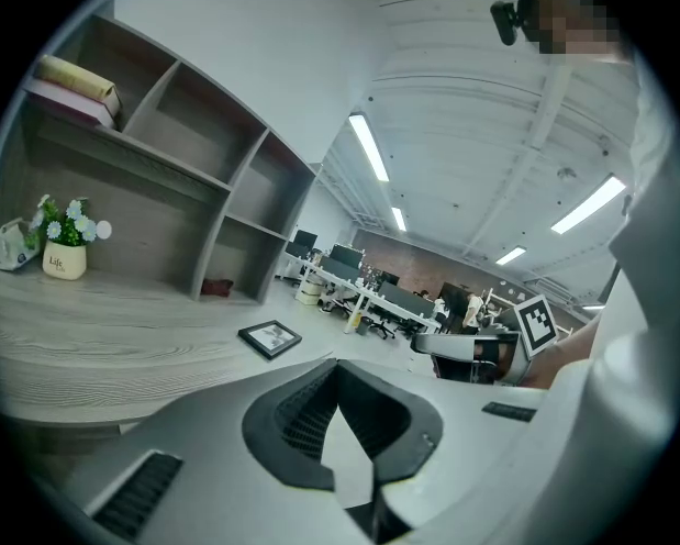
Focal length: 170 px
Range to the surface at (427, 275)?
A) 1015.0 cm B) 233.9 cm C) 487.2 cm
C
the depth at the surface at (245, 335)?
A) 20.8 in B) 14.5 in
B
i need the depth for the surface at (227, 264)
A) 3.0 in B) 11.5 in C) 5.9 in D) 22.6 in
D
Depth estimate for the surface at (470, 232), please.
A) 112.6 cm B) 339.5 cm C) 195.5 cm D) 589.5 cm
B
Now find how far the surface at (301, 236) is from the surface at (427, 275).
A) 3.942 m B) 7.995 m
A
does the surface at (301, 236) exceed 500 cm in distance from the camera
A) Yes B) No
B
